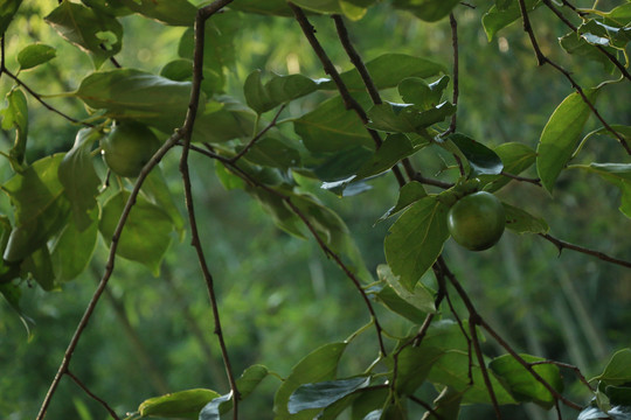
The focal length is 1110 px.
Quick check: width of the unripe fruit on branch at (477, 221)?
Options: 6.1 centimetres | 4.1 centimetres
4.1 centimetres
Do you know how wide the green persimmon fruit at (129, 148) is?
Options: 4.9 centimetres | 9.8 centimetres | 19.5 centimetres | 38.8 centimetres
4.9 centimetres
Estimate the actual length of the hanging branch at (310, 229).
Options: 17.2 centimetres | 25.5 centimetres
25.5 centimetres
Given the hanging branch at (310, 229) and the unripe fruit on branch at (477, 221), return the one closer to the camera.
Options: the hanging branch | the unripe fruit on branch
the unripe fruit on branch
